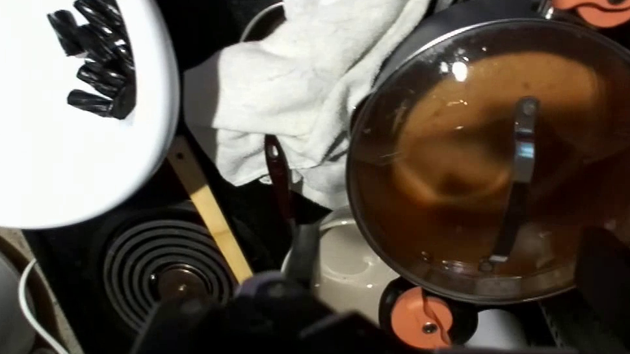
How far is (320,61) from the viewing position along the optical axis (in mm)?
386

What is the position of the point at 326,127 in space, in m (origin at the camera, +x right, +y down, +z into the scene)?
(0.010, -0.041, 0.398)

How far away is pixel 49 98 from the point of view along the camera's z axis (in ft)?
1.582

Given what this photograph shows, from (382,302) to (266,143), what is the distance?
0.577 feet

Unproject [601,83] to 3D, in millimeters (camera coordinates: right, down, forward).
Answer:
(200, -66, 320)

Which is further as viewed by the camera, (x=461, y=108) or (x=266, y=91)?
(x=266, y=91)

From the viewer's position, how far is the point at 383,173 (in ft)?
1.229

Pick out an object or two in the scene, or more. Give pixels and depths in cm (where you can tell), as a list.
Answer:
- round glass lid [451, 150]
- arched metal handle [525, 143]: 27.9 cm

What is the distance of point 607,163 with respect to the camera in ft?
1.196

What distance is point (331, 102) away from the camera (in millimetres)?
392

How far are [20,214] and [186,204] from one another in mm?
167

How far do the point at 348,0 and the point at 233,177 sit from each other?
0.667 feet

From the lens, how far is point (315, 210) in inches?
20.38

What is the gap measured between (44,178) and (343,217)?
0.865 ft

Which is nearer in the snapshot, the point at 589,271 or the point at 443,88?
the point at 589,271

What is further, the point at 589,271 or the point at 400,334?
the point at 400,334

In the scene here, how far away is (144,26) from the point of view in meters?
0.330

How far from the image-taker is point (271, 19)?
42.0 centimetres
